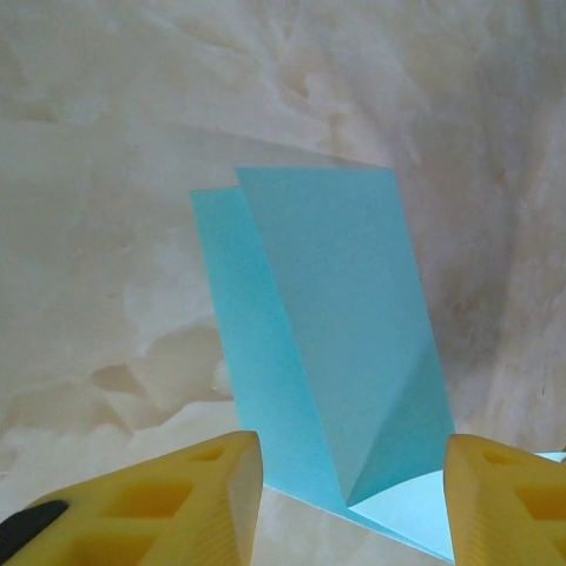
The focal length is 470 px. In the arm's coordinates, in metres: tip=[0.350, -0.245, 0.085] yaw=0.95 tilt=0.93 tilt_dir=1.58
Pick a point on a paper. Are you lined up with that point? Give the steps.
Paper: at (293, 364)
Spot straight below the gripper: (188, 404)
Offset right in the picture ≈ 0.020 m
Offset up in the picture ≈ 0.013 m
Picture right, in the arm's axes = (cos(yaw), sin(yaw)) = (cos(0.95), sin(0.95)) = (0.582, 0.813)
Picture up, in the arm's axes = (-sin(yaw), cos(yaw)) = (-0.813, 0.582)
Move = offset right × picture right + offset up × picture up = 0.020 × (0.582, 0.813) + 0.013 × (-0.813, 0.582) = (0.001, 0.024) m
Target = tip + move = (0.350, -0.245) + (0.001, 0.024) = (0.351, -0.221) m
Distance to move = √(0.001² + 0.024²) = 0.024 m
Lined up (within 0.02 m)? 0.024 ≥ 0.02, so no
